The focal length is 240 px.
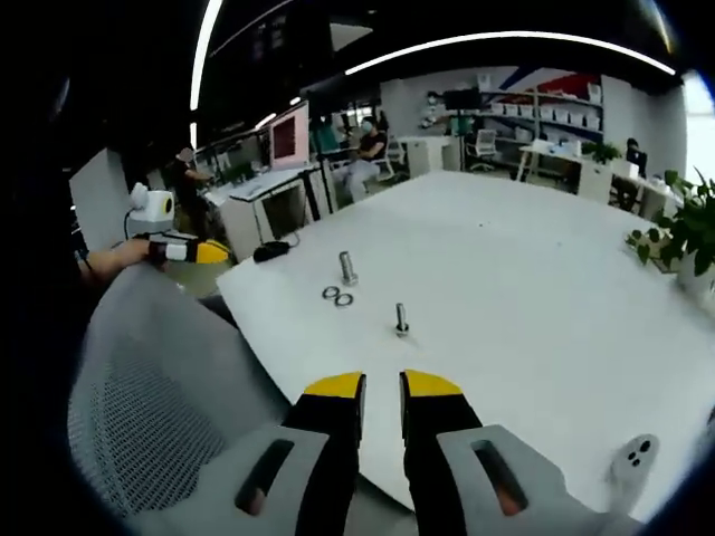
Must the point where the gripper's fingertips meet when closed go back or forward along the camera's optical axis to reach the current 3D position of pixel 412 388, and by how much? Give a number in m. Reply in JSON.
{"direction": "back", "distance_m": 0.037}

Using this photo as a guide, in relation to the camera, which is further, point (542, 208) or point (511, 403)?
point (542, 208)

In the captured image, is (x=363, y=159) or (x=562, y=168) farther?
(x=562, y=168)

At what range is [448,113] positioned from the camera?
405.9 cm

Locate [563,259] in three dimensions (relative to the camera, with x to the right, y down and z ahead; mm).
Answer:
(431, -15, 410)

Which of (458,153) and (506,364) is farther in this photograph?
(458,153)

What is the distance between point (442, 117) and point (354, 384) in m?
5.309

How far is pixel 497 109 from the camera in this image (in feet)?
12.630

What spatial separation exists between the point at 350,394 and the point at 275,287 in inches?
18.14

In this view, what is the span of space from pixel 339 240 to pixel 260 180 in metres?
0.492

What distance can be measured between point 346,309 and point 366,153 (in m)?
2.392

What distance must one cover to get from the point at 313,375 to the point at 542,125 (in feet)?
18.459

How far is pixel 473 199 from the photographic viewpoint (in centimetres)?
77.3

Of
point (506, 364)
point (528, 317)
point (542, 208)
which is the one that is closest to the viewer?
point (506, 364)

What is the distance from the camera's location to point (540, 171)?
3.501 m

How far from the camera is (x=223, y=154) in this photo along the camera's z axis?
397.8 centimetres

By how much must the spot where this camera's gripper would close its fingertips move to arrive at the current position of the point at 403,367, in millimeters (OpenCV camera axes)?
(28, 80, 164)

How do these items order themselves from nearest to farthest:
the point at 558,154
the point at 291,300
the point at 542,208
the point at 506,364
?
the point at 506,364
the point at 291,300
the point at 542,208
the point at 558,154

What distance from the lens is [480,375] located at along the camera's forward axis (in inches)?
10.08

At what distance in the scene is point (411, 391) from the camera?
88 millimetres

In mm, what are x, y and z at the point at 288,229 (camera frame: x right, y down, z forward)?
(-954, -411, 2492)

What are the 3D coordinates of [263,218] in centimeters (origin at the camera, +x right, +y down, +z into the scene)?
(-104.7, -45.2, 201.5)

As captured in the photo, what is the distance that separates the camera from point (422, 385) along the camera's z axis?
9.2cm

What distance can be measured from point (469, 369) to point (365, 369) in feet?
0.455

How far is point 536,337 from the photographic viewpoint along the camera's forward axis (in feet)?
0.914

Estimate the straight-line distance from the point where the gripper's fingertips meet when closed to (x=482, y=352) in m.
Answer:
0.218

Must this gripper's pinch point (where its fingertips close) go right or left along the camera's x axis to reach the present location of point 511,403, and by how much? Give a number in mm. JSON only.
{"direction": "right", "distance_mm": 152}
